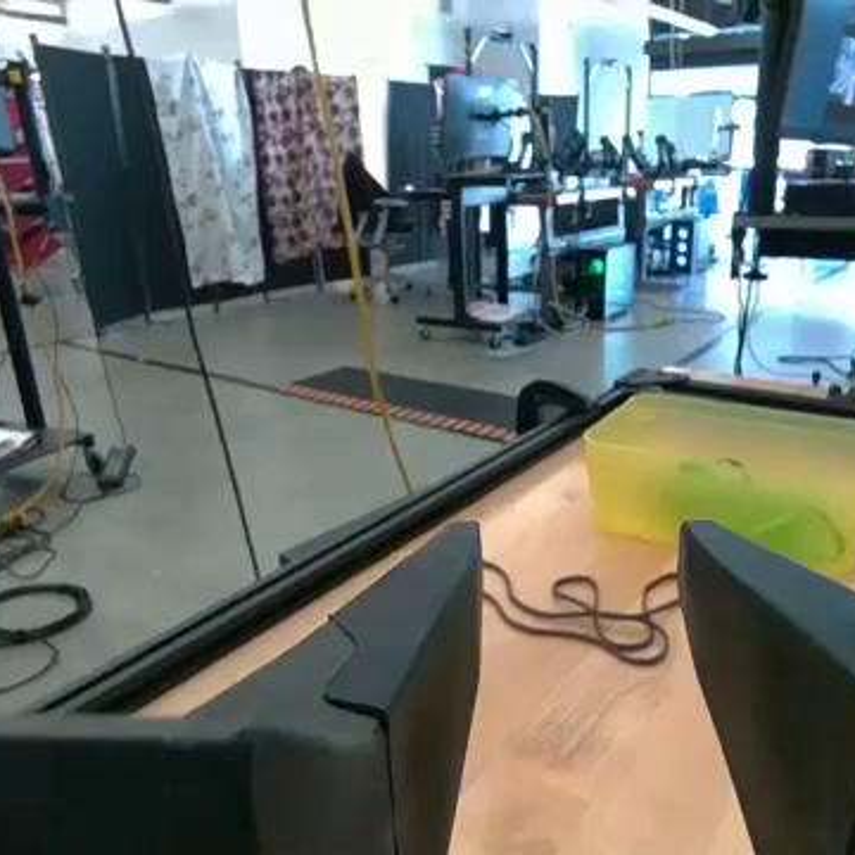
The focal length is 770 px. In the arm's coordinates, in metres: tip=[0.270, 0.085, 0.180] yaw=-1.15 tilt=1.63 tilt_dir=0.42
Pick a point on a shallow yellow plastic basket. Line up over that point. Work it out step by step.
Shallow yellow plastic basket: at (685, 478)
Spot straight below the gripper: below the picture
Offset right in the picture ≈ 0.101 m
Offset up in the picture ≈ 0.360 m
Picture right, in the arm's axes = (cos(yaw), sin(yaw)) = (cos(-1.15), sin(-1.15)) = (0.408, -0.913)
Picture up, in the arm's axes = (-sin(yaw), cos(yaw)) = (0.913, 0.408)
Move = offset right × picture right + offset up × picture up = 0.101 × (0.408, -0.913) + 0.360 × (0.913, 0.408) = (0.370, 0.055) m
Goal = tip + move = (0.270, 0.085) + (0.370, 0.055) = (0.640, 0.140) m
Length of the move = √(0.370² + 0.055²) = 0.374 m
Lined up to begin with (within 0.02 m)? 0.374 ≥ 0.02, so no
